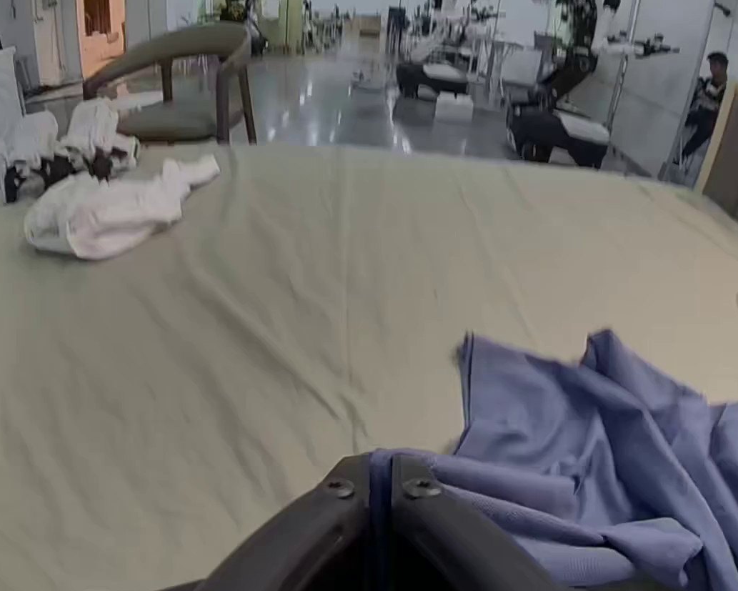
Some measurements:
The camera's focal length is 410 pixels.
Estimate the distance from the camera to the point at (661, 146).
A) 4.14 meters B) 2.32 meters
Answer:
B)
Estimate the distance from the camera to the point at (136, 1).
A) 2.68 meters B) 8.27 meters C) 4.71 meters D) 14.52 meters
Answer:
C)
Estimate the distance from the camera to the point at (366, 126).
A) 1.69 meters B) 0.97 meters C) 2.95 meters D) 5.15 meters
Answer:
C)
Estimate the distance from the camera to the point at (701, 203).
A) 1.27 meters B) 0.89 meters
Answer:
B)
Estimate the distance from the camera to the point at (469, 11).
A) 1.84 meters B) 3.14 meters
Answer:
B)
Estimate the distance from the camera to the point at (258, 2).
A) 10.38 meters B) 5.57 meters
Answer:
B)
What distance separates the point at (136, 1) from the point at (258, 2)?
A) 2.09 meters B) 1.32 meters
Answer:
A)
